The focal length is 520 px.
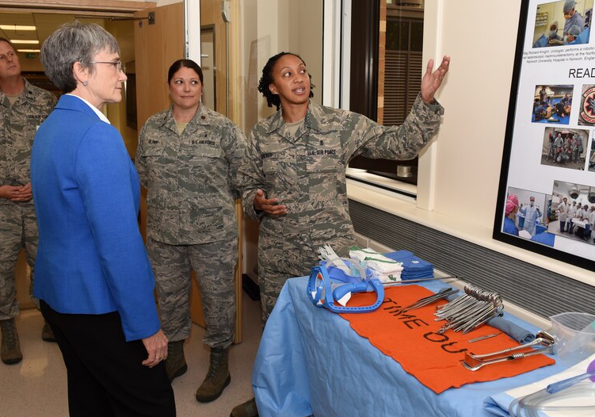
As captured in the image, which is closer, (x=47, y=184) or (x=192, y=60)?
(x=47, y=184)

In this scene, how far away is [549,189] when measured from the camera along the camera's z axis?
1568 mm

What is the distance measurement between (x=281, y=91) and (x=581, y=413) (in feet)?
5.28

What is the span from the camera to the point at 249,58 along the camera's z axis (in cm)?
312

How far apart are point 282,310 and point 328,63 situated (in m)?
1.92

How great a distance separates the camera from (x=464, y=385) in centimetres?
114

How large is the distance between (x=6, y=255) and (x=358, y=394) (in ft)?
7.84

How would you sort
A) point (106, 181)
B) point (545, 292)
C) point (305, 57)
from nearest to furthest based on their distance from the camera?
point (106, 181) < point (545, 292) < point (305, 57)

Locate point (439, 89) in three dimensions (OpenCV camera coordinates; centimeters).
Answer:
(56, -47, 208)

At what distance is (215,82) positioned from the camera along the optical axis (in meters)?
3.00

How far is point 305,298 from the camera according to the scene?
1.68 metres

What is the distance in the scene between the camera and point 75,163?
126 cm

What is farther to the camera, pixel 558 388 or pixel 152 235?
pixel 152 235

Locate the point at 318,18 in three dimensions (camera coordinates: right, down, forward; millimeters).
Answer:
(130, -1156, 3201)

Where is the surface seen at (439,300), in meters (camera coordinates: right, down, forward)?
(0.43, 0.28, 1.61)

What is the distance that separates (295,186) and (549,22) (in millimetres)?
1035

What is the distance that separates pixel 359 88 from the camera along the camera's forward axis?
3.11 m

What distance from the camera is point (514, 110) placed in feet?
5.49

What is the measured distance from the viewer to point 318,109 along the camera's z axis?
2145 mm

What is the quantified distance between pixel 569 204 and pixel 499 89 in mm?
483

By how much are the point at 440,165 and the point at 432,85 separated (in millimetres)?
408

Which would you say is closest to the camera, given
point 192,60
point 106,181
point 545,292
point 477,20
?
point 106,181

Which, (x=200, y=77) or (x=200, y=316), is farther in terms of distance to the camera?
(x=200, y=316)
